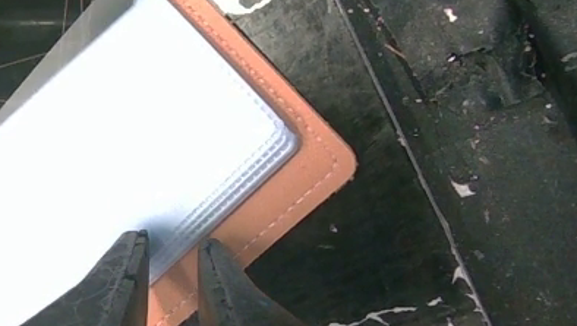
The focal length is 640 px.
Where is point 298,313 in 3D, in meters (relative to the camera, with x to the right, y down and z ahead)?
(0.002, 0.037, 0.156)

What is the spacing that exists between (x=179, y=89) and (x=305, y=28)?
3.1cm

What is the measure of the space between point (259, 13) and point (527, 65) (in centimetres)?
5.9

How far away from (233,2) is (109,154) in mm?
45

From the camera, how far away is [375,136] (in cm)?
14.5

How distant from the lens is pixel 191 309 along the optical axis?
0.154 metres

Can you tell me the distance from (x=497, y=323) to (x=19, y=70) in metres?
0.130

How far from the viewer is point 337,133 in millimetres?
146

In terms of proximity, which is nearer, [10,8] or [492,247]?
[10,8]

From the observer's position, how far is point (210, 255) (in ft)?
0.415

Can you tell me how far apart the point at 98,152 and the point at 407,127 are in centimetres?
7.1

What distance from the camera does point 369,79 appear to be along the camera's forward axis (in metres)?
0.143

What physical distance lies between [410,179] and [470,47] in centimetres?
3.1

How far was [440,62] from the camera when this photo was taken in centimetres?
14.8

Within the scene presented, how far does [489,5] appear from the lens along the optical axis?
14.5 centimetres

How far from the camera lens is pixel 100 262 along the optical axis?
4.68 inches

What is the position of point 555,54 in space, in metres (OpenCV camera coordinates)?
(0.055, -0.023, 0.143)

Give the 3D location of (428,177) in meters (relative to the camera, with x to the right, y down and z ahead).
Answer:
(0.031, 0.003, 0.152)

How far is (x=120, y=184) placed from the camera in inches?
5.73
